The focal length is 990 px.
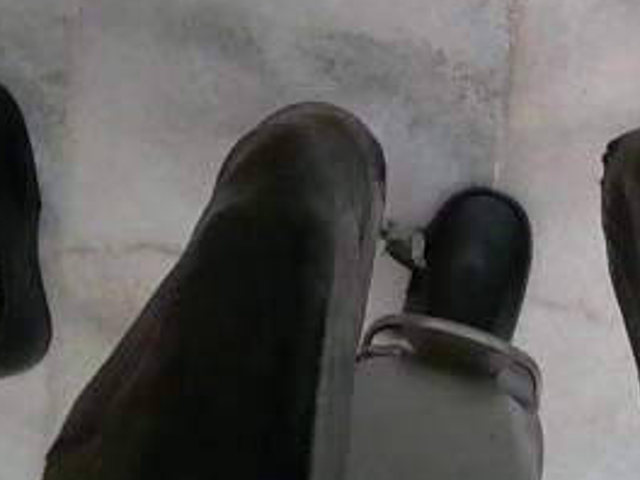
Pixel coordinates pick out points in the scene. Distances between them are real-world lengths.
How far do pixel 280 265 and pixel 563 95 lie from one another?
22.50 inches

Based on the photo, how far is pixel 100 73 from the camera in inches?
26.07

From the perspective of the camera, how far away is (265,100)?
645mm

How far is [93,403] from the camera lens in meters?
0.070

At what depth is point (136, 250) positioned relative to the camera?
0.680 metres

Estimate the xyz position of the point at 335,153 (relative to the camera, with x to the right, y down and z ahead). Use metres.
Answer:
(0.001, -0.008, 0.087)

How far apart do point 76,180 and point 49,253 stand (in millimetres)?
53

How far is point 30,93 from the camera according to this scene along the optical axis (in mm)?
673

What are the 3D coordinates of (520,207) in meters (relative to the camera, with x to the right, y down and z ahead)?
(0.128, -0.021, 0.624)

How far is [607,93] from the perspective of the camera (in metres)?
0.607

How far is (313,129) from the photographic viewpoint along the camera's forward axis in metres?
0.090

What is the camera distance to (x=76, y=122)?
2.202ft

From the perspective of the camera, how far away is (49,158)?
2.228 ft

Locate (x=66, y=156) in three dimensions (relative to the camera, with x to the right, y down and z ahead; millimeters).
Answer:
(-166, -57, 677)
